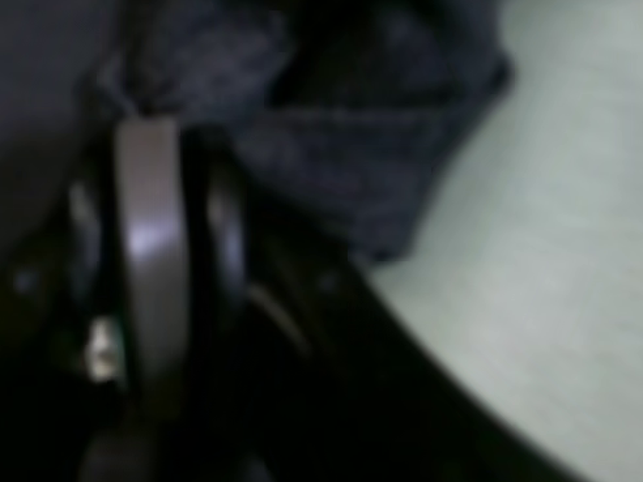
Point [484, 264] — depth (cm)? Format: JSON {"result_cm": 13.3}
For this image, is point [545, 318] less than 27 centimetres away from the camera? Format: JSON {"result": true}
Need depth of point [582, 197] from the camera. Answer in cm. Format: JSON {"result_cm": 13.4}
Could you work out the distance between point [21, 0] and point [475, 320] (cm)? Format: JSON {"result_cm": 10.3}
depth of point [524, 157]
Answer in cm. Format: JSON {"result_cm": 13.3}
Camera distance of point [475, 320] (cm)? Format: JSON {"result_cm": 13.4}
